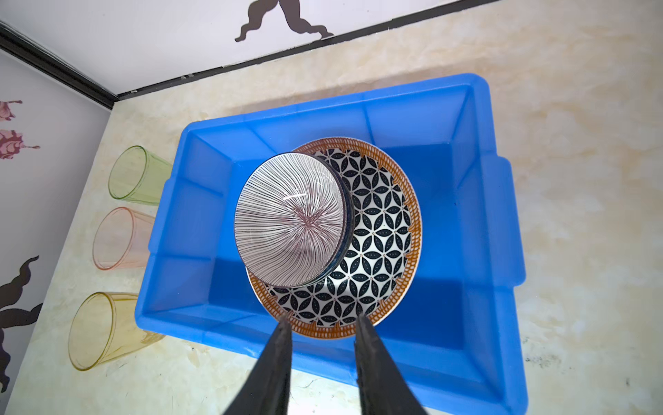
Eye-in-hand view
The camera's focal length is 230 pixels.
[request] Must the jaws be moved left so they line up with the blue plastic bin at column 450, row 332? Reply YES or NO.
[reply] NO
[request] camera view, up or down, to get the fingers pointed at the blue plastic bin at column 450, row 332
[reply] Down
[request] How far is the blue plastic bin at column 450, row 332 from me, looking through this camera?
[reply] 23.5 centimetres
